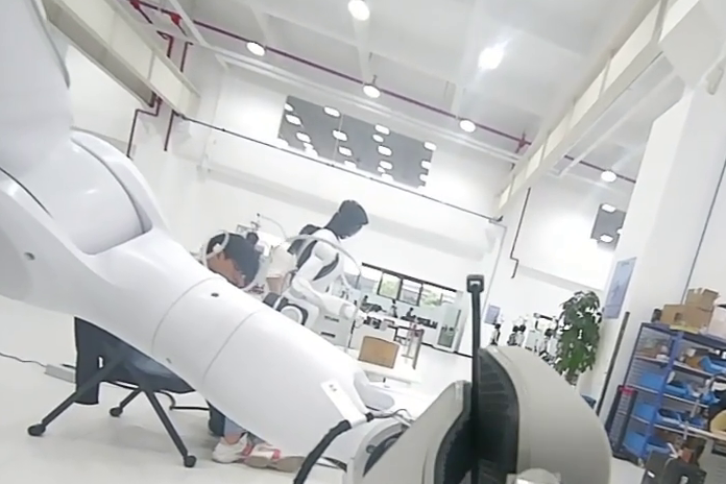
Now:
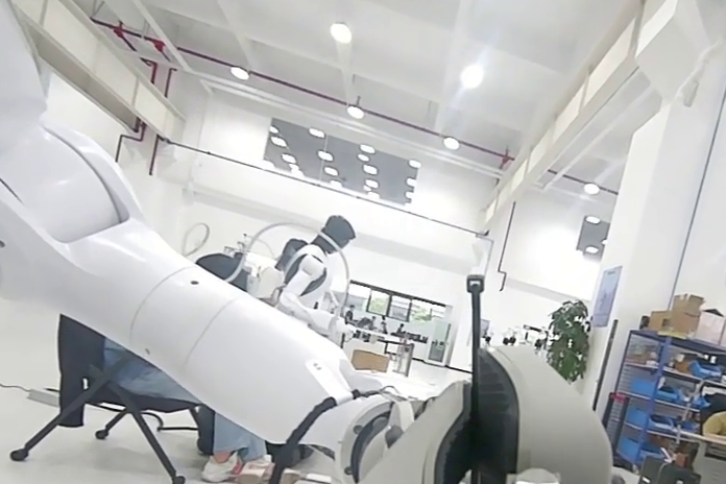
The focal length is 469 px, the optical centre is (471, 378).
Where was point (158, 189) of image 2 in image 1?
[172, 165]
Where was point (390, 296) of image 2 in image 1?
[401, 280]
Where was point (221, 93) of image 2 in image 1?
[237, 68]
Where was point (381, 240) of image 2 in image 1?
[394, 223]
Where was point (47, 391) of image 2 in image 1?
[63, 367]
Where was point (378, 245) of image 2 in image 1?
[390, 228]
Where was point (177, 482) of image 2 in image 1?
[189, 461]
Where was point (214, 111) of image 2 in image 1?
[229, 86]
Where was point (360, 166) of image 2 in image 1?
[375, 147]
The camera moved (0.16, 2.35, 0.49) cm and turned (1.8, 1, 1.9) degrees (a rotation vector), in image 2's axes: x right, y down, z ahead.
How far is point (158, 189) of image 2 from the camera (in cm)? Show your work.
In image 1: (172, 165)
Lens distortion: small
With the camera's turn undone = (172, 165) rotated by (-1.8, -1, -1.9) degrees = (158, 190)
Parallax in y = 190 − 189 = 1 px, too small to triangulate
Estimated depth ≈ 675.7 cm
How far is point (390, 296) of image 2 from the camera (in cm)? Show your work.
In image 1: (401, 280)
Lens distortion: small
With the camera's turn undone = (401, 280) rotated by (-1.8, -1, -1.9) degrees = (390, 298)
Parallax in y = 298 − 296 = 2 px, too small to triangulate
Estimated depth ≈ 708.8 cm
